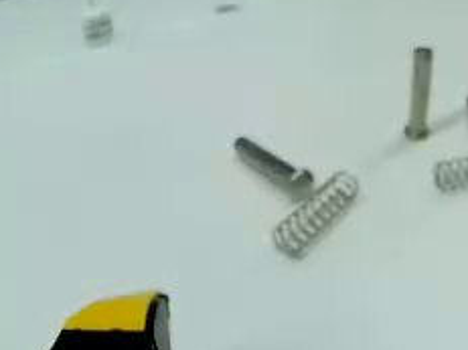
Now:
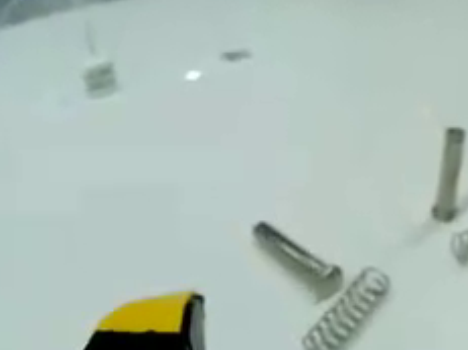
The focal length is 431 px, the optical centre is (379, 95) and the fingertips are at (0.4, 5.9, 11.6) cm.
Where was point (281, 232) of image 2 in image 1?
[258, 144]
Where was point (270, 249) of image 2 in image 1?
[248, 160]
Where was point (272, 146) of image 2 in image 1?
[256, 80]
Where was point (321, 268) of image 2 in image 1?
[291, 171]
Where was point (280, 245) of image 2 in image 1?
[256, 155]
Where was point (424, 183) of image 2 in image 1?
[399, 108]
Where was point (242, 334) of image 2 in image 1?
[220, 248]
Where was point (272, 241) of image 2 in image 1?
[250, 152]
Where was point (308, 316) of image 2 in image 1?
[280, 215]
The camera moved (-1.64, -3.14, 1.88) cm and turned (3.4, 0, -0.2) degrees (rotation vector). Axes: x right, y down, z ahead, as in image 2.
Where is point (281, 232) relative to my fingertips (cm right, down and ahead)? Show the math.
Match in image 1: (258, 144)
Lens distortion: too large to triangulate
Estimated depth ≈ 21.9 cm
Right of the camera ≈ -5.3 cm
Down from the camera ≈ 7.4 cm
From the fingertips = (right, down, depth) − fingertips = (-5.3, 7.4, 21.9) − (0.4, 5.9, 11.6) = (-5.7, 1.5, 10.3) cm
Between the fingers? no
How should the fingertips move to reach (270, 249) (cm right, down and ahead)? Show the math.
Match in image 1: (248, 160)
Lens distortion: too large to triangulate
Estimated depth ≈ 21.7 cm
Right of the camera ≈ -5.9 cm
Down from the camera ≈ 8.4 cm
From the fingertips = (right, down, depth) − fingertips = (-5.9, 8.4, 21.7) − (0.4, 5.9, 11.6) = (-6.3, 2.5, 10.1) cm
Between the fingers? no
